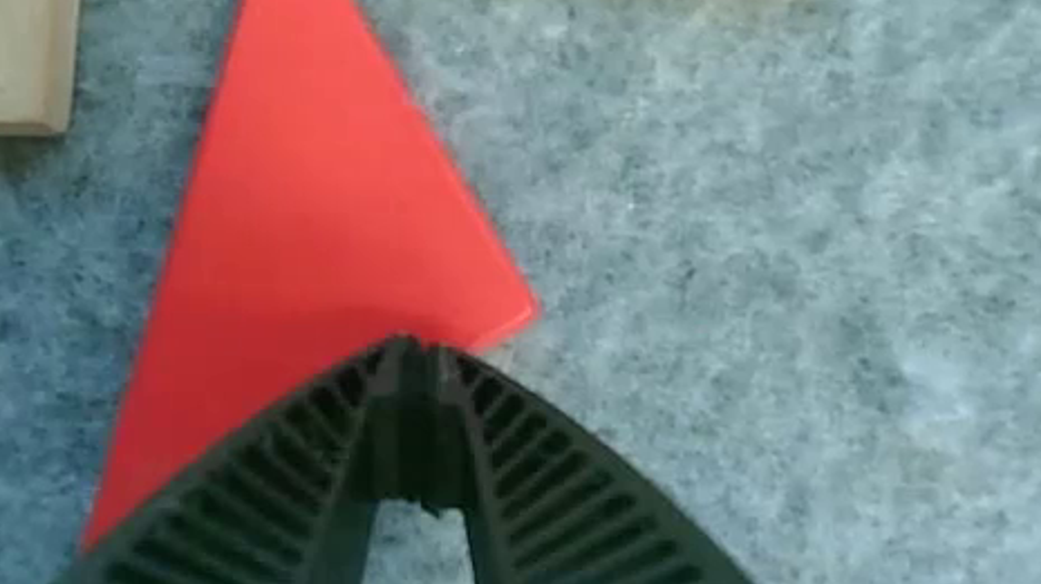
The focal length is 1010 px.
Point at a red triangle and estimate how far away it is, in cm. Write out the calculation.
Location: (330, 233)
Opposite edges: (179, 217), (529, 321)
Span in the image = √((529 − 179)² + (321 − 217)²) = 365 px
Physical span ≈ 4.8 cm
Depth = focal length × physical span ÷ span in the image = 1010 × 4.8 ÷ 365 = 13.3 cm
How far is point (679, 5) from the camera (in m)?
0.143
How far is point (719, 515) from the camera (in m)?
0.133
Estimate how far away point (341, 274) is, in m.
0.130
